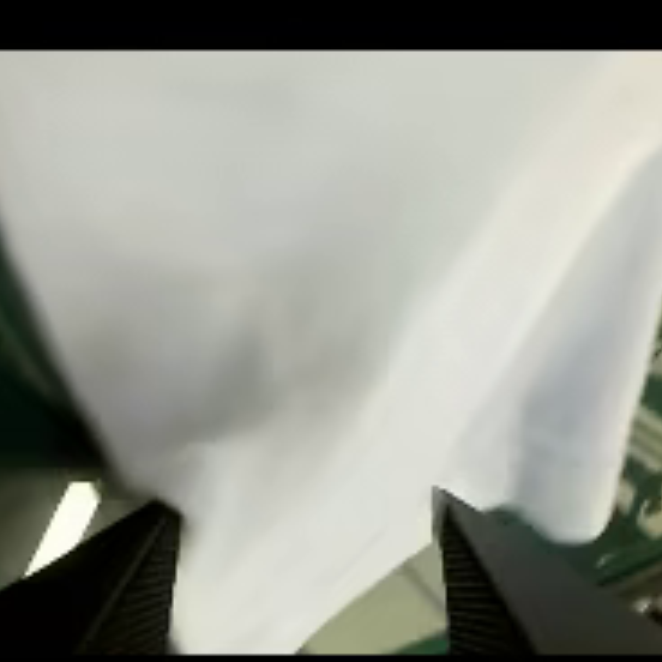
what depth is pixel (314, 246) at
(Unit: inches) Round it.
about 6 in

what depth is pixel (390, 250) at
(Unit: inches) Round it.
about 7 in

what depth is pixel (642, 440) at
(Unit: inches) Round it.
about 14 in

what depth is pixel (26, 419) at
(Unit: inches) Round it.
about 6 in

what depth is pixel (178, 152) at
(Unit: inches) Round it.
about 5 in

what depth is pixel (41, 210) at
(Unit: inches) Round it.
about 5 in

